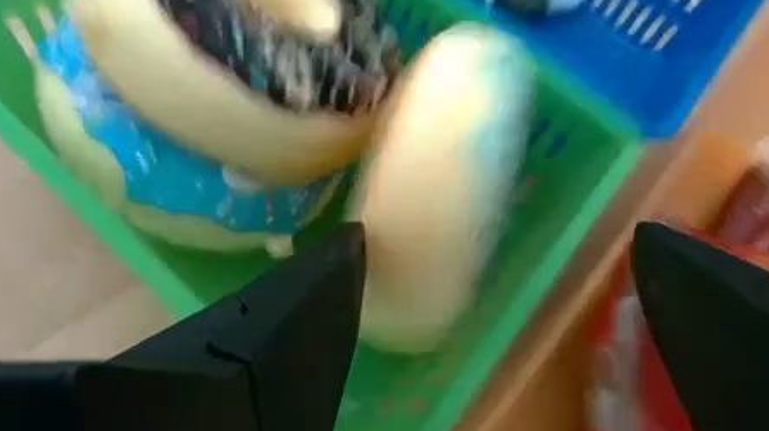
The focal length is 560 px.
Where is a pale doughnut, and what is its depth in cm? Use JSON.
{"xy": [435, 181], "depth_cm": 10.6}
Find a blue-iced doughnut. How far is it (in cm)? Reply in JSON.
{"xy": [150, 164], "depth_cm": 12.1}
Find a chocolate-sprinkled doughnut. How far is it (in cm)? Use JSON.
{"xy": [245, 26], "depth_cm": 11.7}
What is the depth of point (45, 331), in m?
0.147
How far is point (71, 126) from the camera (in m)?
0.121
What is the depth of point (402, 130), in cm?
10.9
